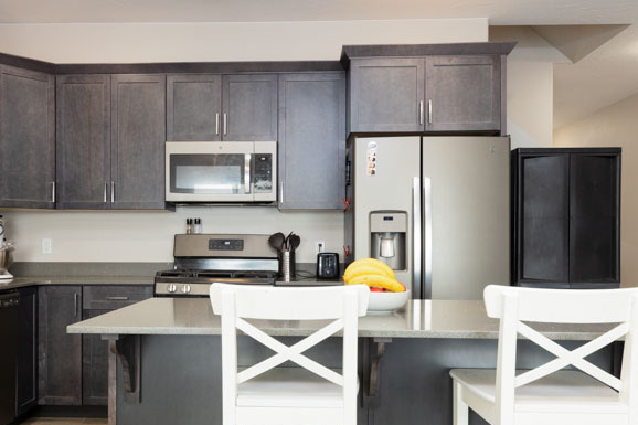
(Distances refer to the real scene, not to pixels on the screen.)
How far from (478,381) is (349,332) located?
50 centimetres

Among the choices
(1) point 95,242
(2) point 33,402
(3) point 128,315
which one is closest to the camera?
(3) point 128,315

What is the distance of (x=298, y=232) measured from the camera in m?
4.69

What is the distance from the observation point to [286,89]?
14.6ft

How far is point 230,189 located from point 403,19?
1.69m

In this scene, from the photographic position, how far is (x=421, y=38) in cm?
472

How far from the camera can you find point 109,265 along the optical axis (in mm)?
4632

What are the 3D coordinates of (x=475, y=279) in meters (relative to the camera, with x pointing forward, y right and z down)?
(4.02, 0.92, 0.41)

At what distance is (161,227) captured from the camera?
4672mm

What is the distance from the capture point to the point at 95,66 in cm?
437

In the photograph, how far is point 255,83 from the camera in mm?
4429

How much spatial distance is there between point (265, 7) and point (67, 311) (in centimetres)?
236

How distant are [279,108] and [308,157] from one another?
38 cm

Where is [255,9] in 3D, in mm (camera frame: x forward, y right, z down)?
(4448, -439, -1348)

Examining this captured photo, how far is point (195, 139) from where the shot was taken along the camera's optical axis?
4405 mm

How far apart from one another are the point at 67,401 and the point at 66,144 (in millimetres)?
1706

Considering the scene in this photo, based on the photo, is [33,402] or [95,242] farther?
[95,242]

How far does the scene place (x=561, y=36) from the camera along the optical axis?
5.47m

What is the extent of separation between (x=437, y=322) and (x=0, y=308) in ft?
8.58

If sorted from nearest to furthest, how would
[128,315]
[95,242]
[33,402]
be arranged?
[128,315]
[33,402]
[95,242]

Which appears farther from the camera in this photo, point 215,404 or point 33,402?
point 33,402

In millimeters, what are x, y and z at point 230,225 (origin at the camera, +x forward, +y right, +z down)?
(4664, -647, 98)

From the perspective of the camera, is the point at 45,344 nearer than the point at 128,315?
No
